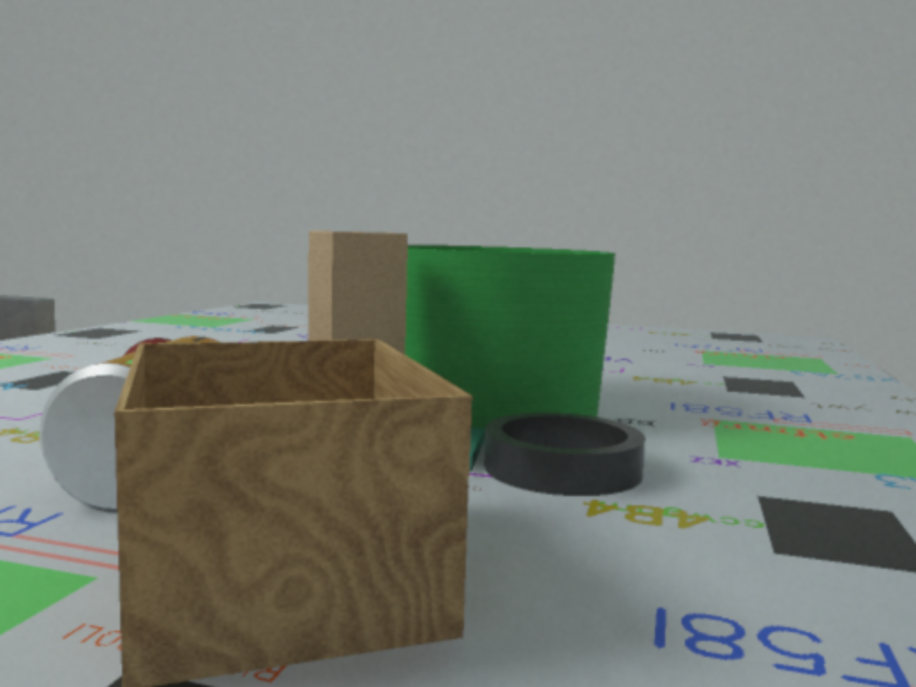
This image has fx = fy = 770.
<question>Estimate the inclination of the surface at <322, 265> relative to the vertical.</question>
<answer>0 deg</answer>
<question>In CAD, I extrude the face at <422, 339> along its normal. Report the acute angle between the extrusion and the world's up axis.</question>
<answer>87 deg</answer>
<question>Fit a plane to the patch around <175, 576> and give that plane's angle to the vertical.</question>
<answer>0 deg</answer>
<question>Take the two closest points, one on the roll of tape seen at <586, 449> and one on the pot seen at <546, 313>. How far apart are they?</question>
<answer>0.8 in</answer>
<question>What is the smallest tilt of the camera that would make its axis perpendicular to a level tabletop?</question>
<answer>82 deg</answer>
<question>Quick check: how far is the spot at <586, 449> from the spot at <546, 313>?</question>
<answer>4.9 in</answer>
